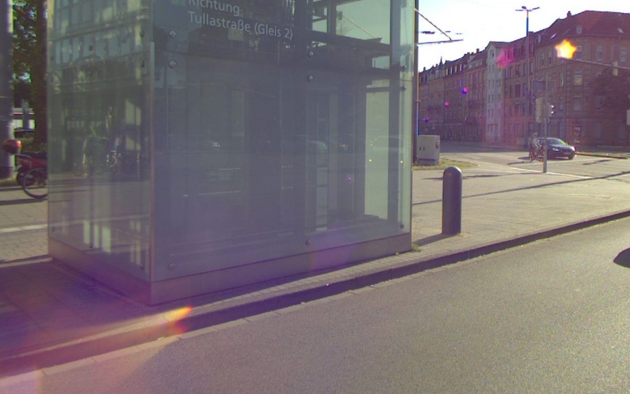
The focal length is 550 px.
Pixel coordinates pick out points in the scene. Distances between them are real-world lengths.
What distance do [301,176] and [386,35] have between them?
2.01 m

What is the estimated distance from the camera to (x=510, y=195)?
13621 mm

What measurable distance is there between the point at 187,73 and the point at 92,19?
1485 millimetres

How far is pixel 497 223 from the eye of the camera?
8.86m

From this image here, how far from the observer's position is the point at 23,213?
10429 mm

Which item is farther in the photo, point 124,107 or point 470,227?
point 470,227

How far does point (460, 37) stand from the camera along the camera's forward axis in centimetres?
765

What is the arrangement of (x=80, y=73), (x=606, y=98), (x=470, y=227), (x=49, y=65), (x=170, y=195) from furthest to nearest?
(x=606, y=98) → (x=470, y=227) → (x=49, y=65) → (x=80, y=73) → (x=170, y=195)

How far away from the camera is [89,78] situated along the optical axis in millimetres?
5862

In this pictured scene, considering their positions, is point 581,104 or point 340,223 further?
point 581,104

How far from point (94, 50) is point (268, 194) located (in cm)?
219

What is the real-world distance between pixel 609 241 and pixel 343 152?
177 inches

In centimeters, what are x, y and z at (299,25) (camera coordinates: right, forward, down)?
(-15, 560, -170)

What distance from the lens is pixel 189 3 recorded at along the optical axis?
4.82 meters

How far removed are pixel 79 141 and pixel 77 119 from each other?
0.87 ft

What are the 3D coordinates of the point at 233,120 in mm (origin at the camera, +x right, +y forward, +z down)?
(-742, 5211, -685)

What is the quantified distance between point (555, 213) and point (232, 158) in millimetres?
7026

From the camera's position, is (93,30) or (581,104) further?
(581,104)

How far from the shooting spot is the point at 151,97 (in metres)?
4.66

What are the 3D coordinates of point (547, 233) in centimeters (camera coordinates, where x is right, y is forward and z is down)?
(369, 848, 57)

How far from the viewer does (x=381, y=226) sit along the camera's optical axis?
664 centimetres

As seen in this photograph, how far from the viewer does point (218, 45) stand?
5.06 m

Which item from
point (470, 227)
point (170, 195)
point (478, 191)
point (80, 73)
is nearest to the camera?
point (170, 195)
